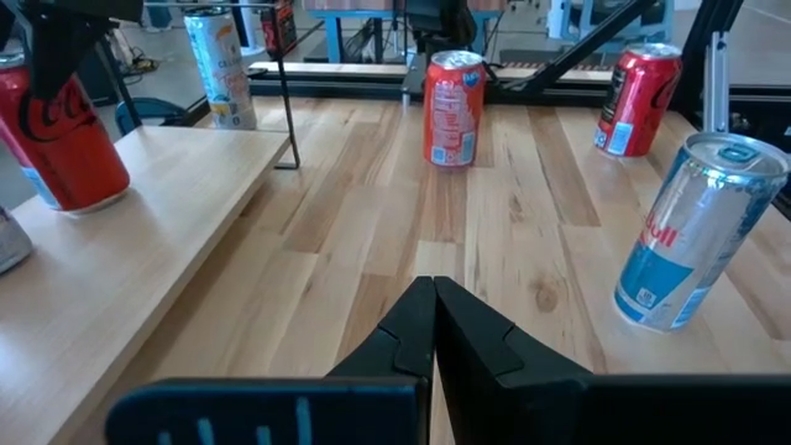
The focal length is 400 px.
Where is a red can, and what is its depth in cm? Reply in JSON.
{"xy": [647, 73], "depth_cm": 43.0}
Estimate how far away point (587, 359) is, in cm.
27.9
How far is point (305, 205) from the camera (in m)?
0.433
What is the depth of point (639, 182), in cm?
45.4
